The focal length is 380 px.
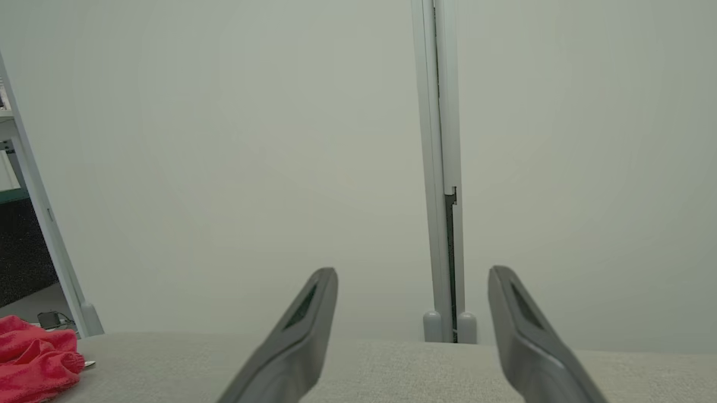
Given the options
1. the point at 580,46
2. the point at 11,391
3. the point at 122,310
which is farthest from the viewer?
the point at 122,310

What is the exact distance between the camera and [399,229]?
2.435ft

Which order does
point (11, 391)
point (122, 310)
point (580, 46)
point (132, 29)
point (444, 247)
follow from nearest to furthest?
point (11, 391) < point (580, 46) < point (444, 247) < point (132, 29) < point (122, 310)

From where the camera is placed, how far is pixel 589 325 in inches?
25.73

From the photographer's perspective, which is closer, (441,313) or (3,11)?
(441,313)

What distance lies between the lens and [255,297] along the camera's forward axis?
0.90 metres

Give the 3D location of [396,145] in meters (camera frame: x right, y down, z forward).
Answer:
(0.072, -0.106, 0.709)

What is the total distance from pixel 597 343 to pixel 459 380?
1.551 ft

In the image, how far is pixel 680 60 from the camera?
519mm

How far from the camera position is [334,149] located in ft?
2.46

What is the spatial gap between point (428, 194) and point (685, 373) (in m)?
0.47

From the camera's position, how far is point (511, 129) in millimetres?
630

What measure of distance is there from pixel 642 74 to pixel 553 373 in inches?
26.29

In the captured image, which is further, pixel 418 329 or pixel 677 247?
pixel 418 329

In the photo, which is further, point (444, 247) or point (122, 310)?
point (122, 310)

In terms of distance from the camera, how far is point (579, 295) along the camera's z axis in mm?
648

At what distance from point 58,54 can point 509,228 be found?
3.418 ft

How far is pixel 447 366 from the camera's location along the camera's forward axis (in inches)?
15.15

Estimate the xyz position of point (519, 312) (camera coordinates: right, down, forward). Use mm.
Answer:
(38, 26, 84)

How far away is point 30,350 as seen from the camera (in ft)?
1.45

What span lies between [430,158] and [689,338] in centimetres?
57.9

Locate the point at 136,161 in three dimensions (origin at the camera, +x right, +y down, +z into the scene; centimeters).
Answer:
(-50.2, -9.1, 90.7)

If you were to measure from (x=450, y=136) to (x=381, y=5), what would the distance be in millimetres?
259
